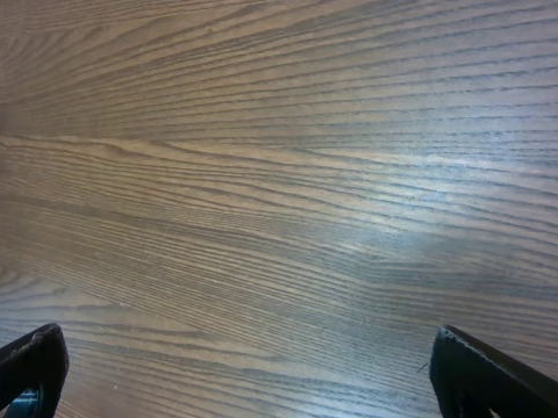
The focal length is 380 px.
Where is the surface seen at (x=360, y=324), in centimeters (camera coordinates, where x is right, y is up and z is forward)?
(5.8, -8.3, 27.6)

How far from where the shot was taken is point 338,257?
0.930ft

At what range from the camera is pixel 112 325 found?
0.363 metres

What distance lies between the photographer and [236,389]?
0.311m

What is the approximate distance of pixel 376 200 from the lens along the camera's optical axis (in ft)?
0.902

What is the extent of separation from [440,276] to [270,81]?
0.194 meters

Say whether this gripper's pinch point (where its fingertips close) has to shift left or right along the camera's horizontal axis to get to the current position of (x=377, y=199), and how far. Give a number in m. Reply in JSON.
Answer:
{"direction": "right", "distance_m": 0.078}

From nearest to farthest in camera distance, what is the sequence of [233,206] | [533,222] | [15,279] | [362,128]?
[533,222]
[362,128]
[233,206]
[15,279]

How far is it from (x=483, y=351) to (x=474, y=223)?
19.2 centimetres

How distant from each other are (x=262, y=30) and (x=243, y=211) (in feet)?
0.498

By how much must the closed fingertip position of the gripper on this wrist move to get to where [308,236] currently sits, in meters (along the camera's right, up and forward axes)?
(0.031, 0.014, 0.198)

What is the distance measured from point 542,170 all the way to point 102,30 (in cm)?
40.7

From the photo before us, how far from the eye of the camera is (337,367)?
0.924 ft

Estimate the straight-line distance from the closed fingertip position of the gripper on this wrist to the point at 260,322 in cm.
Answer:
21.8

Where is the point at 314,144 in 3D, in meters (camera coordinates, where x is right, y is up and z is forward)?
(0.027, 0.049, 0.293)

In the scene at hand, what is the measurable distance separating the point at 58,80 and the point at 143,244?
22.2 cm

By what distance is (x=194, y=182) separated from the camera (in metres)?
0.332

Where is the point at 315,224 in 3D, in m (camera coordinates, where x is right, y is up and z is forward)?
(0.027, -0.012, 0.290)

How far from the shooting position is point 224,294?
1.042 feet

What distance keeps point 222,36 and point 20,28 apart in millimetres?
299

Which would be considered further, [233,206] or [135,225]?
[135,225]

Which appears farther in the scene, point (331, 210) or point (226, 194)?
point (226, 194)

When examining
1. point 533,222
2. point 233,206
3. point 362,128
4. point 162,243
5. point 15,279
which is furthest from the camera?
point 15,279

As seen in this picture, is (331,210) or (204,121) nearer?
(331,210)

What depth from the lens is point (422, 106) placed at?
265 millimetres

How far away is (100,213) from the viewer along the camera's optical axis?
374mm

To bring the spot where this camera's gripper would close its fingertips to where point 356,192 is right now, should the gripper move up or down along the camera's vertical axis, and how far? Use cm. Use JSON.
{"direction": "up", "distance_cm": 4.7}
